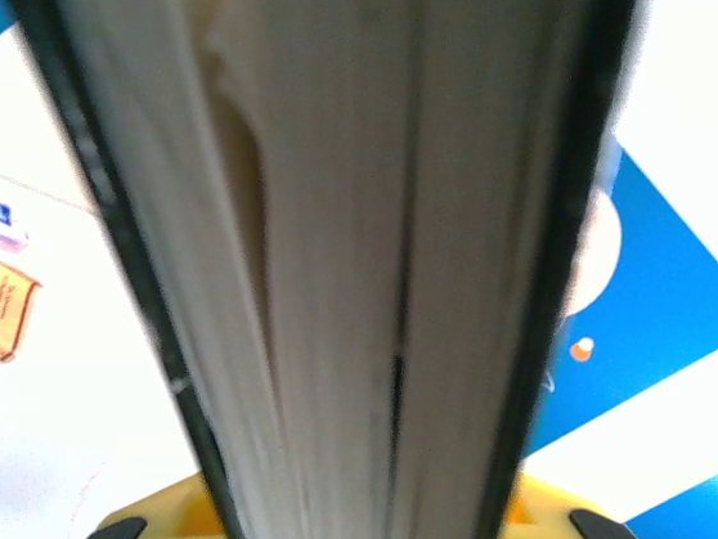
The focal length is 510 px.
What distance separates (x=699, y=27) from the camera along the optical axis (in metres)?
0.625

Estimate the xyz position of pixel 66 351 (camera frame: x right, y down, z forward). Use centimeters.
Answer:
(-33.9, 9.5, 57.4)

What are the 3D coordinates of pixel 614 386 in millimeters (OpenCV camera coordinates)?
(320, 147, 636)

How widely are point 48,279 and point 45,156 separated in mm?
195

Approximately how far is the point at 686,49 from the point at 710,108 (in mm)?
79

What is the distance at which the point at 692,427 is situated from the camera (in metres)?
0.624

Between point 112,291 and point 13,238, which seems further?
point 112,291

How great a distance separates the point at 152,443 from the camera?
62.0cm

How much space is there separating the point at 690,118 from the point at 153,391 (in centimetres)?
77.7

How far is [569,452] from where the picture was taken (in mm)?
641

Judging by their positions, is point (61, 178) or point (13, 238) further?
point (61, 178)

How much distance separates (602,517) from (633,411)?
66.8 cm

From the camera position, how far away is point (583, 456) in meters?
0.639

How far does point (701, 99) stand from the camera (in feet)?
2.051

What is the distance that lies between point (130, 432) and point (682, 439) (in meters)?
0.672

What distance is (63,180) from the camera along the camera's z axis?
75.1 centimetres

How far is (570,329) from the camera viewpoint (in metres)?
0.646

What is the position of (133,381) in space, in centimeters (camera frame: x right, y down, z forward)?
(-29.6, 14.7, 65.4)

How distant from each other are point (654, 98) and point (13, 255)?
2.634ft

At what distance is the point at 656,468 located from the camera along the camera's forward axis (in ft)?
2.062
